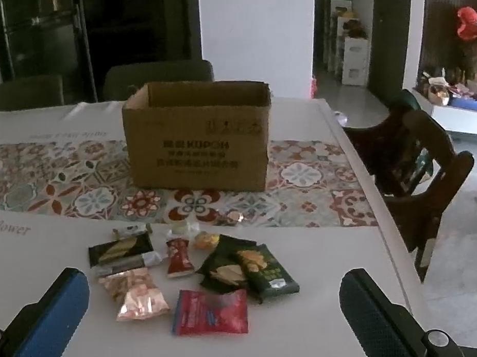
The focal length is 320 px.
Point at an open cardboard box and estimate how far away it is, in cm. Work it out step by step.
Pixel: (200, 145)
Edge pixels: (124, 132), (268, 137)
Span in pixels = sqrt((268 - 124)**2 + (137 - 132)**2) = 144 px
Physical span ~ 22.6 cm
Depth = focal length * physical span / span in pixels = 320 * 22.6 / 144 = 50.2 cm
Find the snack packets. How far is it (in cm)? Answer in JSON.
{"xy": [179, 259], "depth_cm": 39.0}
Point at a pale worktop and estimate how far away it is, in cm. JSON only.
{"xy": [4, 266], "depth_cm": 39.2}
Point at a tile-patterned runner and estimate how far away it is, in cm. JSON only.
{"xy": [30, 183], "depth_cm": 58.7}
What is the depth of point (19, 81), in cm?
104.2
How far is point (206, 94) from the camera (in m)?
0.59
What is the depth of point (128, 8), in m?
1.65
